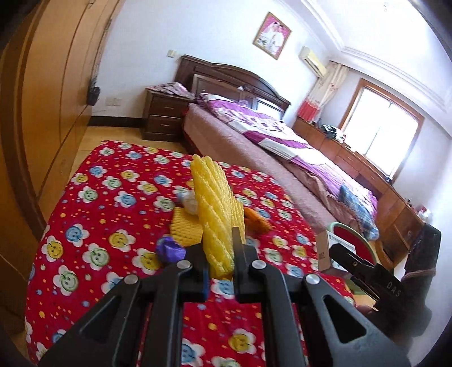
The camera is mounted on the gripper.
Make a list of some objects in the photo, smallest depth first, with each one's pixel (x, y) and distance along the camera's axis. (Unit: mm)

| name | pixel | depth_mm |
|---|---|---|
| purple crumpled object | [168, 250] | 206 |
| yellow textured cloth | [186, 229] | 258 |
| orange plush toy | [254, 222] | 314 |
| wooden bed | [204, 134] | 1434 |
| wooden nightstand | [163, 113] | 1587 |
| purple and white quilt | [273, 135] | 1656 |
| white air conditioner | [306, 54] | 2087 |

